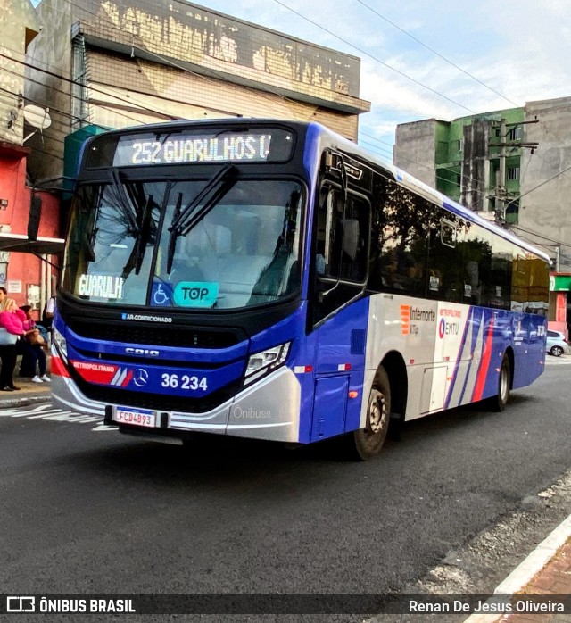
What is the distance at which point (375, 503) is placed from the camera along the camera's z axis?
5.86 m

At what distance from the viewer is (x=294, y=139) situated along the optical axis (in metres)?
5.75

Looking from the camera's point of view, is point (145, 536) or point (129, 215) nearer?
point (145, 536)

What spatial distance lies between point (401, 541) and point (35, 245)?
1086 centimetres

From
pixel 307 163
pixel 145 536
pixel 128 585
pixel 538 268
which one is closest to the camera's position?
pixel 128 585

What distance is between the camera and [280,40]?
2559cm

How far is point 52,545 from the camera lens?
4.49 metres

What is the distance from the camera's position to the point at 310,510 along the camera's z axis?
559 centimetres

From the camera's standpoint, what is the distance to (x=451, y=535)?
5191mm

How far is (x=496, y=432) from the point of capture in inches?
389

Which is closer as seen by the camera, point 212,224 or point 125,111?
point 212,224

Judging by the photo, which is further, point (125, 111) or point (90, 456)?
point (125, 111)

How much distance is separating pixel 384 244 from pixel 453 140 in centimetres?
5107

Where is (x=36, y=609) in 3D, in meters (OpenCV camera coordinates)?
(-1.36, 1.63, 3.65)

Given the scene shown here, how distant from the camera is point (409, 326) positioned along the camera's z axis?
7.75 m

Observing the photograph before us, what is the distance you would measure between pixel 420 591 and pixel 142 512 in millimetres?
2264

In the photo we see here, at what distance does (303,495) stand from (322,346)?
1.37 m

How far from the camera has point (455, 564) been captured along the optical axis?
15.1ft

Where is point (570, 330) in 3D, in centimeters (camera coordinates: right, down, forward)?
(2065, 139, 4831)

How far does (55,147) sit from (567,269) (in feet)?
122

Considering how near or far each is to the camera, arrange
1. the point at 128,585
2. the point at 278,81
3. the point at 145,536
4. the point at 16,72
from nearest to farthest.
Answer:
the point at 128,585
the point at 145,536
the point at 16,72
the point at 278,81

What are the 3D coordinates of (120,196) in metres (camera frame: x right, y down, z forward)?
(-1.53, -1.06, 6.18)

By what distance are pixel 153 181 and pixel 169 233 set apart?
563mm
